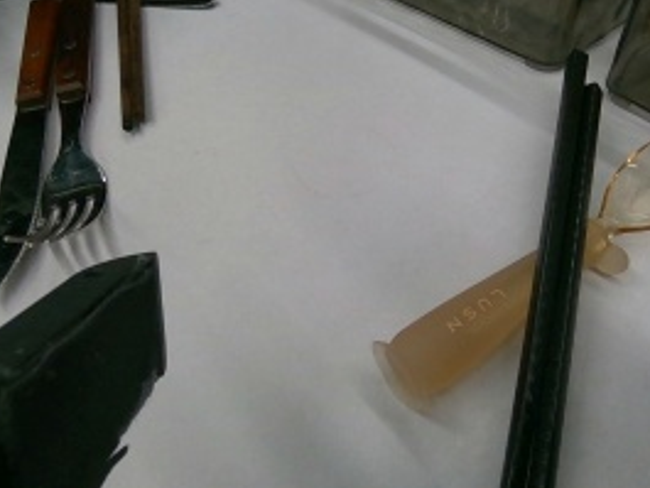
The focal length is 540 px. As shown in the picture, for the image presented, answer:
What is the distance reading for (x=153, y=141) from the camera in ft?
0.732

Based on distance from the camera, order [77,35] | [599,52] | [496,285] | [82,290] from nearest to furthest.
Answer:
[82,290], [496,285], [599,52], [77,35]

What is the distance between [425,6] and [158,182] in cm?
15.2

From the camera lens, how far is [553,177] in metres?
0.161

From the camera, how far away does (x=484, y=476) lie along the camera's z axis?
4.95 inches

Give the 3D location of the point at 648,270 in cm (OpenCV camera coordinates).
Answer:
(9.8, 0.8, 15.5)

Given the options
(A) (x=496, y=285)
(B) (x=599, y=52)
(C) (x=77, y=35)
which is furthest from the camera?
(C) (x=77, y=35)

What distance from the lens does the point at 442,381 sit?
0.432ft

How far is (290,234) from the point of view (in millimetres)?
181

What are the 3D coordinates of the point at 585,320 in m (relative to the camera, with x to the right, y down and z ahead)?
(0.074, 0.022, 0.148)

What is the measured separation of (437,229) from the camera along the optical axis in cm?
17.4

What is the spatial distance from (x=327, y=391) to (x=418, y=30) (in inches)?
7.20

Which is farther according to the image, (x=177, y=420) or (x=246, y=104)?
(x=246, y=104)

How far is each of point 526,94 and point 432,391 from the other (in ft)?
0.453

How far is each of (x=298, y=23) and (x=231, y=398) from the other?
196 mm

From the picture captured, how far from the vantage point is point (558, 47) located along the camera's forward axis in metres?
0.212

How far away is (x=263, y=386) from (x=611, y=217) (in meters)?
0.119

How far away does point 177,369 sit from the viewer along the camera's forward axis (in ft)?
0.508

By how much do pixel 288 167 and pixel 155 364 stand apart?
0.128 meters

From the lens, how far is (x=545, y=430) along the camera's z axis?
122 mm

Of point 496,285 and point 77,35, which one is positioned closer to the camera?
point 496,285

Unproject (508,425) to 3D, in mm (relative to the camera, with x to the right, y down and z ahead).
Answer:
(47, 46, 132)
